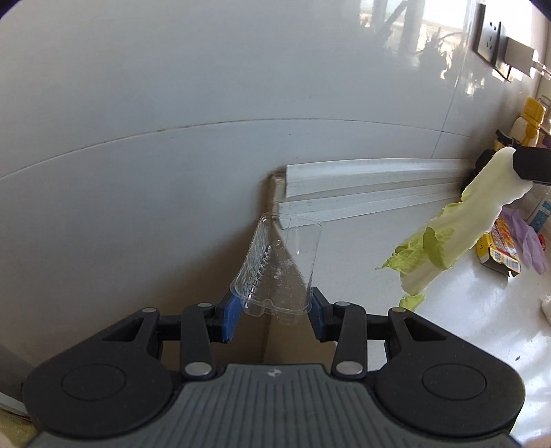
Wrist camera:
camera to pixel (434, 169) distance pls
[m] 0.340 m
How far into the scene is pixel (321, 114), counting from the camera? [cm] 23.3 cm
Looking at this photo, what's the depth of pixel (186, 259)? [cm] 30.1 cm
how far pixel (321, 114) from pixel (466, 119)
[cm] 29.0 cm
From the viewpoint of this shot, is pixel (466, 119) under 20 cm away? no
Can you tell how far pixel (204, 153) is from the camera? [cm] 22.1 cm
